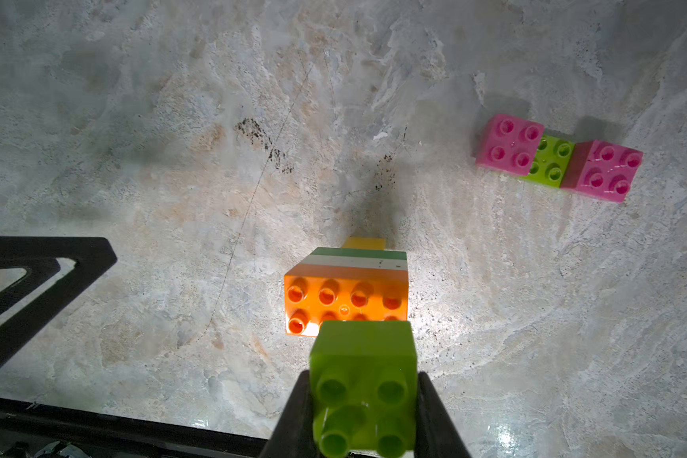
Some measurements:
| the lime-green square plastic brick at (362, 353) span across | 1.2 inches |
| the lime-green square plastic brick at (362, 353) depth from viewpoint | 3.1 inches |
